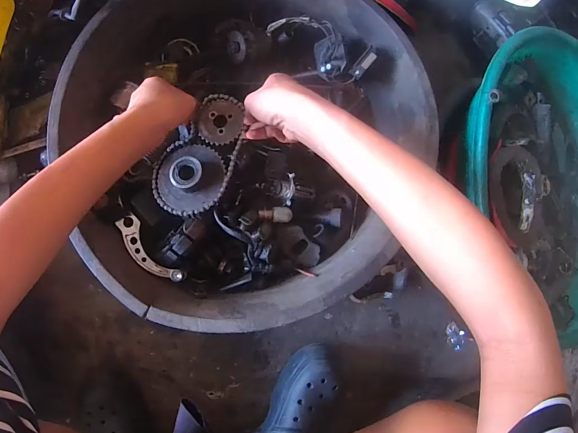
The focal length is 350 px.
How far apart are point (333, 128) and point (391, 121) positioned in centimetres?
24.6

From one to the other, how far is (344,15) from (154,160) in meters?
0.34

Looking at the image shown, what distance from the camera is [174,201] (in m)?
0.37

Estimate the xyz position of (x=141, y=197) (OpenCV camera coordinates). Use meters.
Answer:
(-0.173, -0.024, 0.386)

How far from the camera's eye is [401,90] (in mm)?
431

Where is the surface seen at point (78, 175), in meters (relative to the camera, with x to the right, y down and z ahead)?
(-0.142, -0.030, 0.207)

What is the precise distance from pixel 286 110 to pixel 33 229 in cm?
21.1

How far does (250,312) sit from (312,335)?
0.23 metres

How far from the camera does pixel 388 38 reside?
1.357 ft

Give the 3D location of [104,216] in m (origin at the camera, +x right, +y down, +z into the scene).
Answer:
(-0.213, -0.001, 0.364)

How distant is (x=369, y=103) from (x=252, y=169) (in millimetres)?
222

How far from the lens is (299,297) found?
1.206ft

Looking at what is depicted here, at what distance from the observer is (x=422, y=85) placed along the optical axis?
15.65 inches

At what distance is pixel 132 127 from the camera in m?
0.25

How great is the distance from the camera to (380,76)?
0.47m

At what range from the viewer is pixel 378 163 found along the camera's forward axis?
0.774 feet

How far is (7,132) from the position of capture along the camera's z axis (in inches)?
16.20
